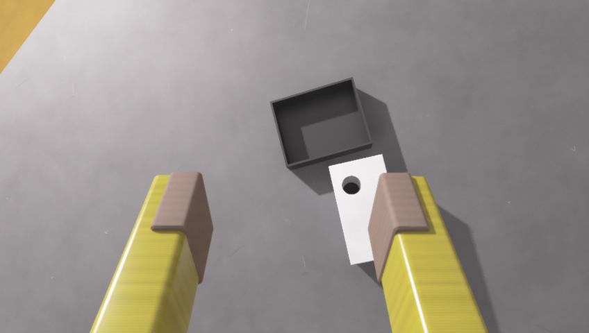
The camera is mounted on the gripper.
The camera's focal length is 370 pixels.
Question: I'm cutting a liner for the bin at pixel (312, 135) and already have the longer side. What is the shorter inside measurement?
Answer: 6.1 cm.

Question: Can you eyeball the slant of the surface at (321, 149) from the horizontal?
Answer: 0 degrees.

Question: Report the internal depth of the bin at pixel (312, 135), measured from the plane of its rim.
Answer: 2.1 cm.

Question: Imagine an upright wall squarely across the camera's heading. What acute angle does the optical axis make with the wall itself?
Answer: 12 degrees.

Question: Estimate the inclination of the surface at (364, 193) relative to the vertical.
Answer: 90 degrees.

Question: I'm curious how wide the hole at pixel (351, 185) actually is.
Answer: 1.5 cm.

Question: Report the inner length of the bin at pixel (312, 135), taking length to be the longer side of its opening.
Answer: 7.7 cm.

